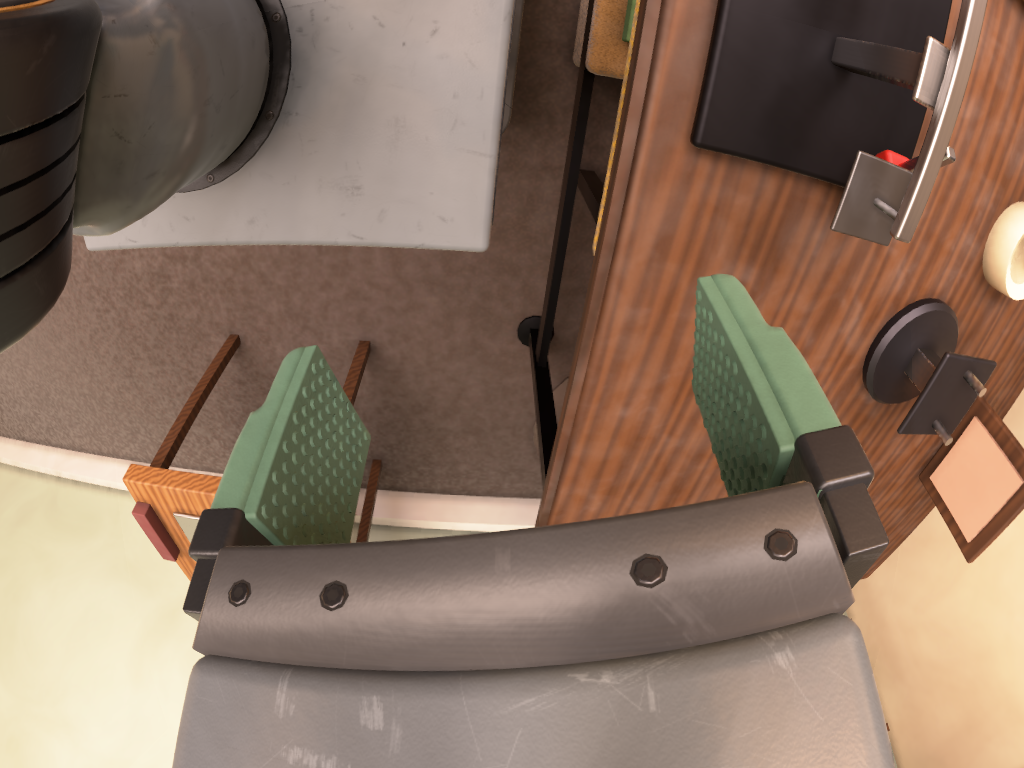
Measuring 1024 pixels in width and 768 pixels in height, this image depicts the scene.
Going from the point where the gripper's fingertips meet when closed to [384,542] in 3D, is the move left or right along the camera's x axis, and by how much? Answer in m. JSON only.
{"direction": "left", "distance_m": 0.019}

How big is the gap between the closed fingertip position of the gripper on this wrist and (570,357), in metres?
1.287

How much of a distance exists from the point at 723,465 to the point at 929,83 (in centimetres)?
28.5

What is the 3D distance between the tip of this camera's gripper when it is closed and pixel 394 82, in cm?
19.5

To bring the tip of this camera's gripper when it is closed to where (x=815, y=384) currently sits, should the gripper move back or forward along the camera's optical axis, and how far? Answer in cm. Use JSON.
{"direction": "back", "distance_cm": 5.0}

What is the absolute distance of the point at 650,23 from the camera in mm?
287

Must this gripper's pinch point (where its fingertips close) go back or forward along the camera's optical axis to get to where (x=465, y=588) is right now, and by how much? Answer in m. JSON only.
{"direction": "back", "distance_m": 0.069}

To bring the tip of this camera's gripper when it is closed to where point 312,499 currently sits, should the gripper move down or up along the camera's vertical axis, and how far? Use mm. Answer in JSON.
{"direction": "down", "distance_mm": 31}

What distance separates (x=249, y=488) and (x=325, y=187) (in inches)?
8.97

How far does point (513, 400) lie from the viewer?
1.500 m

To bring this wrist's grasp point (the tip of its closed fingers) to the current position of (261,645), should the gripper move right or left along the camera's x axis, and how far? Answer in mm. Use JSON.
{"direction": "left", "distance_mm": 36}

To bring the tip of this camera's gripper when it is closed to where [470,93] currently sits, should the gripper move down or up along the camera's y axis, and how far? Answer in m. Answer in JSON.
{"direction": "up", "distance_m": 0.149}

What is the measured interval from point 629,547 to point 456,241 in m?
0.259

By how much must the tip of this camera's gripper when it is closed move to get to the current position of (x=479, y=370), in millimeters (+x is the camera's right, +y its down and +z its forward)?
(-91, -33, 1294)

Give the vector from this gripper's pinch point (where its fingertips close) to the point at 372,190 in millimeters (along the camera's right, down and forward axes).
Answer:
(-80, -106, 139)

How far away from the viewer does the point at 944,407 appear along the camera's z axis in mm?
416

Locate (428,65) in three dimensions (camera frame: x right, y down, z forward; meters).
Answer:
(-0.043, -0.166, 0.227)

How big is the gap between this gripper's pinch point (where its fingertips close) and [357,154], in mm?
196

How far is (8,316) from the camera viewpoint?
106mm

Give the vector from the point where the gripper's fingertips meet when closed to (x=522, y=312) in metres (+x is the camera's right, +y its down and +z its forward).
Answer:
(0.027, -0.180, 1.178)
